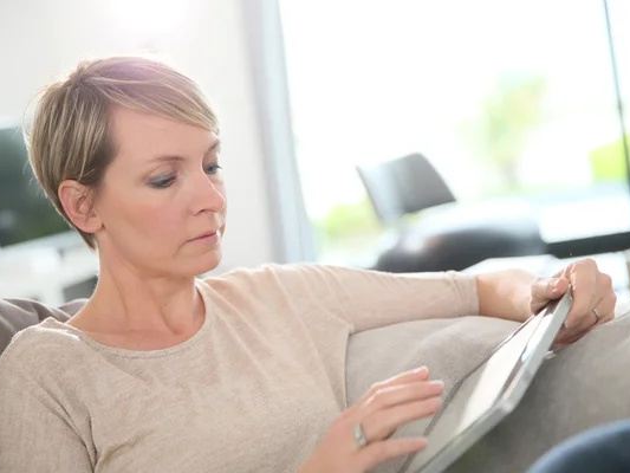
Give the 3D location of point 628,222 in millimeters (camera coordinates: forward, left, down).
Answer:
(3599, -1275, -55)

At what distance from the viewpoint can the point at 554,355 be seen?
3.82 ft

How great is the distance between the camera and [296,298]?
4.67 feet

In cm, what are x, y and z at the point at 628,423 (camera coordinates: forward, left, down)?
(69, -24, 15)

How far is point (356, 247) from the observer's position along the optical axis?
418 cm

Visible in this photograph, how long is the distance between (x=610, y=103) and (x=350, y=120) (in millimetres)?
1140

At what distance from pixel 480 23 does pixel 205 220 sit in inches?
110

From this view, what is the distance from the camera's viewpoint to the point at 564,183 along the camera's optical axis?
3738 mm

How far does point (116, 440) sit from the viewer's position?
1.13 meters

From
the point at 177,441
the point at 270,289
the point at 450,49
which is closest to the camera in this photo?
the point at 177,441

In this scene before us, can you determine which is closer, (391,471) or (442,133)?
(391,471)

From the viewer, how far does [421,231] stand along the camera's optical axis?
13.0ft

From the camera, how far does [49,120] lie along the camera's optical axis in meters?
1.26

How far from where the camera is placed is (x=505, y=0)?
12.1ft

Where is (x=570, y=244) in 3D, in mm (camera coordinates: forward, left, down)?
(3678, -1062, 32)

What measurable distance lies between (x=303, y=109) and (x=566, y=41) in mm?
1208

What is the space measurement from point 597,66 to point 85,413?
9.65 ft

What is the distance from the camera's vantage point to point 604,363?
1084mm

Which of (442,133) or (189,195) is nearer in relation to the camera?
(189,195)

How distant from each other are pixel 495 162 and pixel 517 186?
0.45ft

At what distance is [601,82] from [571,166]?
0.37m

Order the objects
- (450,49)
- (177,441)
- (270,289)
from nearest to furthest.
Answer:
(177,441) < (270,289) < (450,49)
